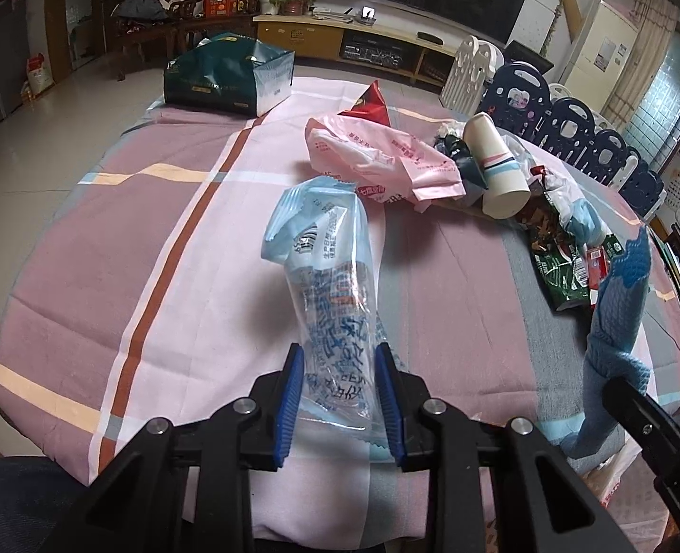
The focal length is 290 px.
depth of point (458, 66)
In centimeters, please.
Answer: 146.0
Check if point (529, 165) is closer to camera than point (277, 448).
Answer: No.
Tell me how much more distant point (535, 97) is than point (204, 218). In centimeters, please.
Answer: 83.2
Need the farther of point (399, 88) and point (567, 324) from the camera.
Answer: point (399, 88)
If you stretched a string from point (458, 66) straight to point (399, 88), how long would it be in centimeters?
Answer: 47.5
